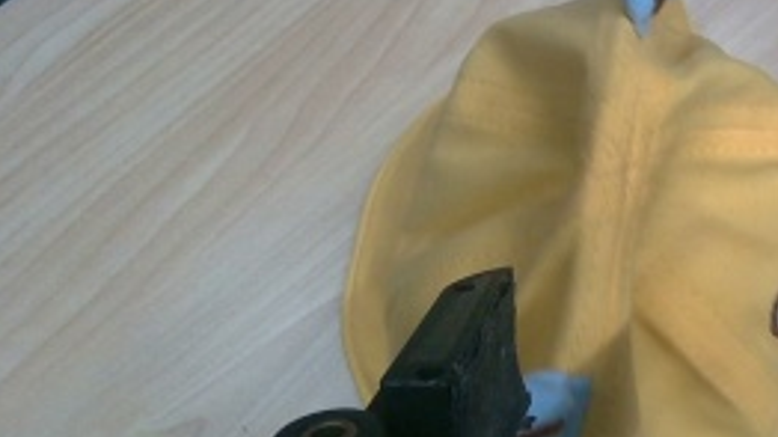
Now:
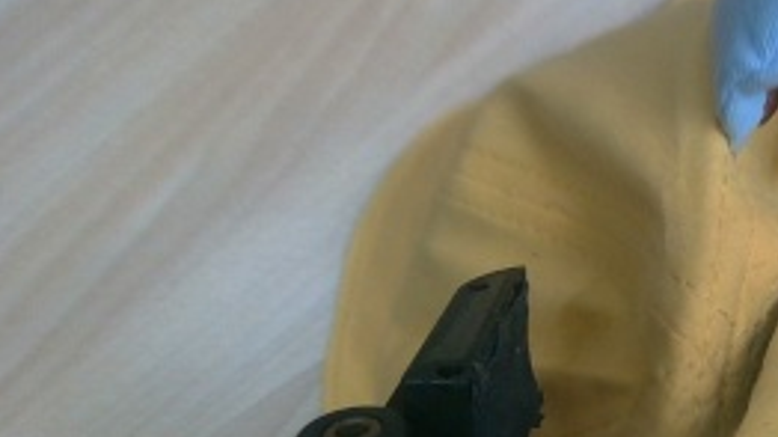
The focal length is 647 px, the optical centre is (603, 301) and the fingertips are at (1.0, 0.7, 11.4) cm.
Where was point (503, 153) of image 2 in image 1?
[487, 78]
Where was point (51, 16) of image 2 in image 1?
[130, 27]
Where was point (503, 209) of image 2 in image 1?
[487, 116]
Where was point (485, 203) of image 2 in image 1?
[474, 114]
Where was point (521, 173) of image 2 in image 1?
[501, 91]
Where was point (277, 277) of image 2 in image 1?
[305, 229]
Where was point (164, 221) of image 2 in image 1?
[214, 185]
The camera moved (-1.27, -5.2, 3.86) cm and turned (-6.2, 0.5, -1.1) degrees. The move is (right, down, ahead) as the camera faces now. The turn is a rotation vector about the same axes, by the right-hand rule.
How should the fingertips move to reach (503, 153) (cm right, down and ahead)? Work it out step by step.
Match in image 1: (487, 78)
Lens distortion: small
Without the rotation = (487, 78) rotated by (6.2, -0.5, 1.1) degrees = (481, -7)
Parallax in y = -7 − 153 = -160 px
Pixels from centre = -7 − 301 = -308 px
Depth = (focal length × move down − pixels from centre × move ahead) ÷ parallax = (647 × (-5.2) − (-308) × 3.86) ÷ (-160) = (-3364.4 − (-1188.88)) ÷ (-160) = -2175.52 ÷ (-160) = 13.6 cm
Right of the camera = (x − centre x) × depth ÷ focal length = (503 − 603) × 13.6 ÷ 647 = -2.1 cm
Down from the camera = (y − centre y) × depth ÷ focal length = (153 − 301) × 13.6 ÷ 647 = -3.1 cm
Offset = (right, down, depth) − fingertips = (-2.1, -3.1, 13.6) − (1.0, 0.7, 11.4) = (-3.1, -3.8, 2.2) cm
Between the fingers? no
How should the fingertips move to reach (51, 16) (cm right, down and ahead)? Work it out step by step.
Match in image 1: (130, 27)
Lens distortion: small
Without the rotation = (130, 27) rotated by (6.2, -0.5, 1.1) degrees = (101, -72)
Parallax in y = -72 − 16 = -88 px
Pixels from centre = -72 − 301 = -373 px
Depth = (focal length × move down − pixels from centre × move ahead) ÷ parallax = (647 × (-5.2) − (-373) × 3.86) ÷ (-88) = (-3364.4 − (-1439.78)) ÷ (-88) = -1924.62 ÷ (-88) = 21.9 cm
Right of the camera ≈ -18.9 cm
Down from the camera ≈ -9.7 cm
Offset = (right, down, depth) − fingertips = (-18.9, -9.7, 21.9) − (1.0, 0.7, 11.4) = (-19.9, -10.4, 10.5) cm
Between the fingers? no
